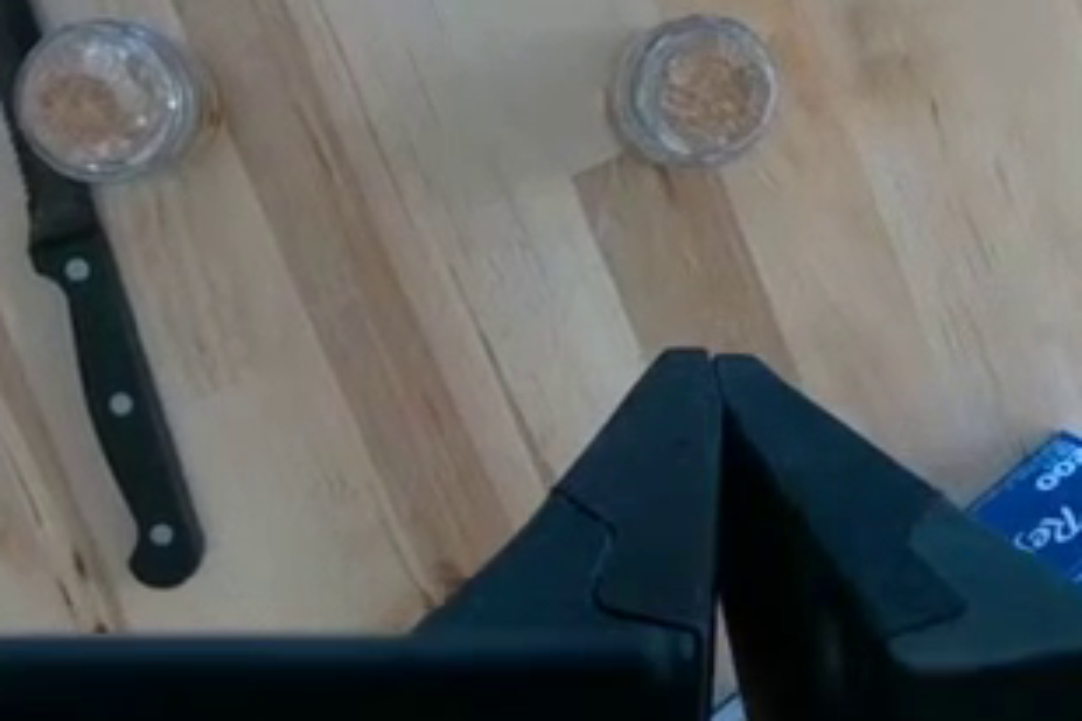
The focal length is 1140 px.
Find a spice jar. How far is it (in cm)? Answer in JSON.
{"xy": [113, 96], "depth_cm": 26.5}
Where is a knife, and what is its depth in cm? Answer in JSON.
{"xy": [75, 264], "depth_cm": 31.6}
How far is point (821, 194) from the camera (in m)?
0.357
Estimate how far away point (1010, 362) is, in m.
0.370
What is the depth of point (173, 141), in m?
0.278
